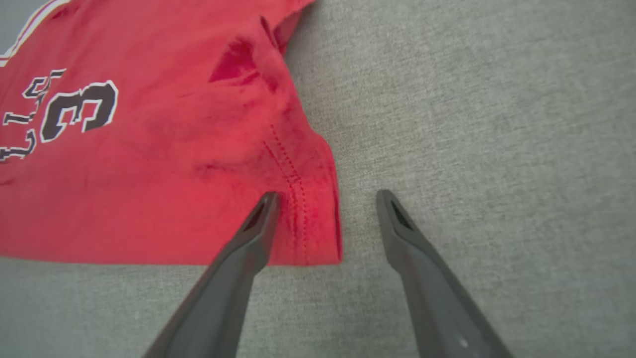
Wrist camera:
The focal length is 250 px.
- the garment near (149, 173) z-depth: 13.2 centimeters
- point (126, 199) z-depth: 13.7 centimeters
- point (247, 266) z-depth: 7.4 centimeters
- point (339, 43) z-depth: 12.1 centimeters
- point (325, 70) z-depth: 12.0 centimeters
